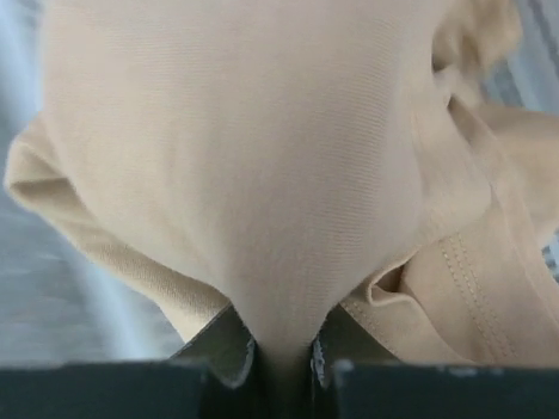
### how far away is the point at (546, 88) from the camera in this shot
In metres, please. Digits only.
0.247

### distance from camera to the point at (503, 304)? In metres, please. Digits only.
0.189

### What is the distance between the camera and the point at (450, 304)? In metres, please. Digits only.
0.189

### Estimate how far the point at (450, 304) lies from the point at (215, 324) in the physical scene. In metres, please. Digits only.
0.128

